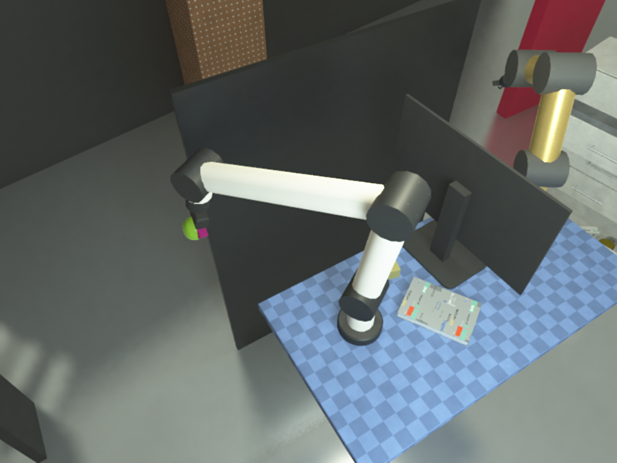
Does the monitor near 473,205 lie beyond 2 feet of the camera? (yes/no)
Yes.
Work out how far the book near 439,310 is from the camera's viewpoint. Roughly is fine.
4 feet.
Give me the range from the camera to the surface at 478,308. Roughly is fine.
4 feet.
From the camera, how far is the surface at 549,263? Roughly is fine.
5 feet.
